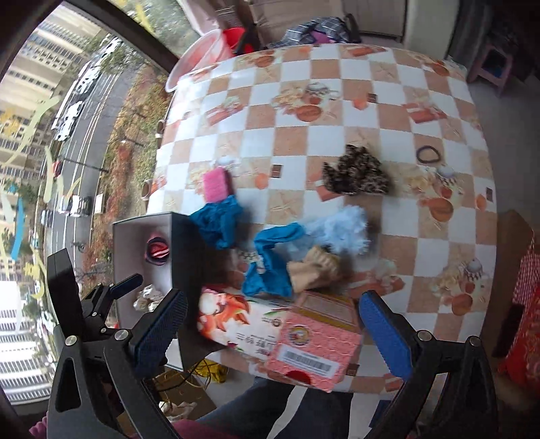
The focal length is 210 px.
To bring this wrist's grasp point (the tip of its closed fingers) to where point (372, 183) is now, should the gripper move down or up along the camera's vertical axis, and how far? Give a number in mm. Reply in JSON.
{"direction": "up", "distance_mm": 107}

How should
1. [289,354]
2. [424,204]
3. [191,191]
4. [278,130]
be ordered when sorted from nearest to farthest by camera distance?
[289,354]
[424,204]
[278,130]
[191,191]

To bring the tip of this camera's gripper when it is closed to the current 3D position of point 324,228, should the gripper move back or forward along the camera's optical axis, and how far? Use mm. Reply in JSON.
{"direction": "forward", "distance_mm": 163}

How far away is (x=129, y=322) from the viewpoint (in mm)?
369

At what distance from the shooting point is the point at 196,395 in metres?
0.89

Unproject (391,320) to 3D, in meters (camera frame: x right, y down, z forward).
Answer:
(0.054, 0.041, 0.077)

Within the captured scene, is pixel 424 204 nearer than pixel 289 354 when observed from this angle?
No

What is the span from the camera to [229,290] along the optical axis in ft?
1.09

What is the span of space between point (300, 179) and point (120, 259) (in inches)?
16.49

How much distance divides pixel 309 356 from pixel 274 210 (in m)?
0.24

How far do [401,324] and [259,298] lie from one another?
26.6 centimetres

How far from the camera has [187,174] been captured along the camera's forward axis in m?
0.42

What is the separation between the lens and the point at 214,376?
0.88 m

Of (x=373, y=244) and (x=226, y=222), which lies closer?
(x=373, y=244)

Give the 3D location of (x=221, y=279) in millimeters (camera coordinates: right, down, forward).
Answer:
(-95, 90, 377)

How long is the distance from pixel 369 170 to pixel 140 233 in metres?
0.51

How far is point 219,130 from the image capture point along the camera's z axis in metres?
0.41

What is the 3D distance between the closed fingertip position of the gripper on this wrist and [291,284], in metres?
0.18

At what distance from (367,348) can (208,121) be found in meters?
0.56

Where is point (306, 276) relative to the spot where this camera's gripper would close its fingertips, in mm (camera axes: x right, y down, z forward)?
(45, 26, 148)

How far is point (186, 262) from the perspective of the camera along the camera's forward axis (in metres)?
0.34

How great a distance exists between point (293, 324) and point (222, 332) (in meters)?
0.17

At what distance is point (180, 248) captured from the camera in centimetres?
32.5

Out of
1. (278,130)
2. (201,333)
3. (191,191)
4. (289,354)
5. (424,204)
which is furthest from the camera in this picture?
(191,191)

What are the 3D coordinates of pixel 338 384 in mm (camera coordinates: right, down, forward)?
(118, 276, 287)

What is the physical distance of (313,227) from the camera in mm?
298

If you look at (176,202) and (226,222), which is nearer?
(226,222)
